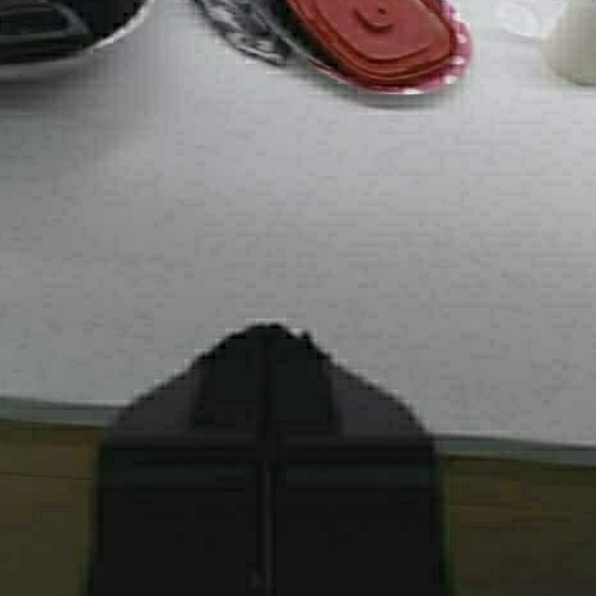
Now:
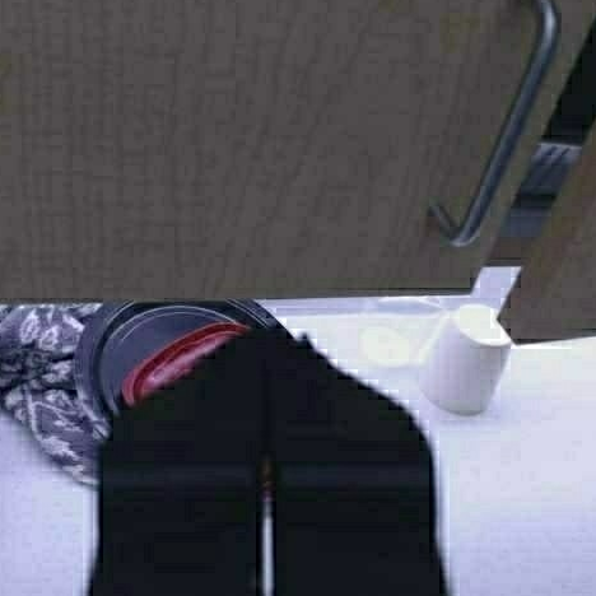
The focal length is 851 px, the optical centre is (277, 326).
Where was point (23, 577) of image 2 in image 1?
[185, 98]
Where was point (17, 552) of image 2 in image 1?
[181, 82]
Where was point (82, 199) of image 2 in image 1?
out of view
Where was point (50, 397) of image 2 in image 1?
out of view
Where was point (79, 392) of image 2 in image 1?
out of view
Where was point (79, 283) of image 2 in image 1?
out of view
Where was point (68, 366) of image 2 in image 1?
out of view
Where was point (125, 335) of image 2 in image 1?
out of view
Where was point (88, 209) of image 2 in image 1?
out of view
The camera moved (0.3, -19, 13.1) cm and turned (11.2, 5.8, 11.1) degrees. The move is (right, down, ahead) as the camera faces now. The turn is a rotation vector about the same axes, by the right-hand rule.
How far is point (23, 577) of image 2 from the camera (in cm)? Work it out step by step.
Same point in image 1: (185, 98)
Lens distortion: small
Corrected for the turn = (185, 98) rotated by (-11.2, -5.8, -11.1) degrees = (75, 296)
Parallax in y = 296 - 577 = -281 px
Pixels from centre = 296 - 326 = -30 px
Depth = (focal length × move down - pixels from centre × move ahead) / parallax = (851 × (-19) - (-30) × 13.1) / (-281) = (-16169 - (-393)) / (-281) = -15776 / (-281) = 56.1 cm
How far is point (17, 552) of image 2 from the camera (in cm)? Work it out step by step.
Same point in image 1: (181, 82)
Lens distortion: small
Corrected for the turn = (181, 82) rotated by (-11.2, -5.8, -11.1) degrees = (68, 281)
Parallax in y = 281 - 552 = -271 px
Pixels from centre = 281 - 326 = -45 px
Depth = (focal length × move down - pixels from centre × move ahead) / parallax = (851 × (-19) - (-45) × 13.1) / (-271) = (-16169 - (-589.5)) / (-271) = -15579.5 / (-271) = 57.5 cm
